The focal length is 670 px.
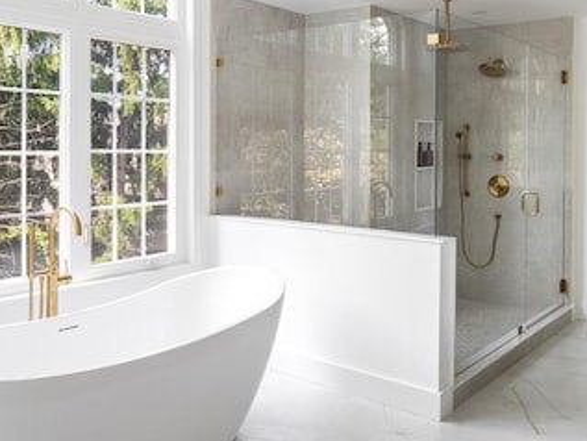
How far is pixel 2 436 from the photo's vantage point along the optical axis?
235cm

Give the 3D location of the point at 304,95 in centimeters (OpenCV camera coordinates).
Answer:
(7, -78, 415)

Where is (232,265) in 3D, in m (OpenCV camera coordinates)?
(-0.35, 0.26, 4.09)

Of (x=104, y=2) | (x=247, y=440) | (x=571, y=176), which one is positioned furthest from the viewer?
(x=571, y=176)

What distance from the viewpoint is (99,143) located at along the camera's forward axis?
3.90 metres

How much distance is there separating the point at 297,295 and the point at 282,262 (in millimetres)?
221

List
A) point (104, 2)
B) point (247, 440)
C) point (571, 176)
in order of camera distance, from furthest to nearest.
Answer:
point (571, 176)
point (104, 2)
point (247, 440)

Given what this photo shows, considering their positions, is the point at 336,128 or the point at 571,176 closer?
the point at 336,128

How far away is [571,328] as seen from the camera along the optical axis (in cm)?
476

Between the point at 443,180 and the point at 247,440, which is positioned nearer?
the point at 247,440

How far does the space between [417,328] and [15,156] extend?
2.22 meters

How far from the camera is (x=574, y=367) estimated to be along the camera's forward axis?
4.00 meters

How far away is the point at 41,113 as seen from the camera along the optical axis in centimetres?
364

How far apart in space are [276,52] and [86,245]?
167 cm

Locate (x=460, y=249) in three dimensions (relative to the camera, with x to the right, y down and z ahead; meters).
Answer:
(1.09, 0.18, 4.34)

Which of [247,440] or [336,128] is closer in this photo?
[247,440]

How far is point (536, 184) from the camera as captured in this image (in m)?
4.61

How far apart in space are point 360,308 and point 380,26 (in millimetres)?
1623

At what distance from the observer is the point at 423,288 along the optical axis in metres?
3.41

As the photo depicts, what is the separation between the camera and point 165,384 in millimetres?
2659

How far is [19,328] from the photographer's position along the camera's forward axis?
312 centimetres

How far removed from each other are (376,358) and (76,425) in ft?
5.44

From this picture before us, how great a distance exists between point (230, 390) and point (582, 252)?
3.14 meters
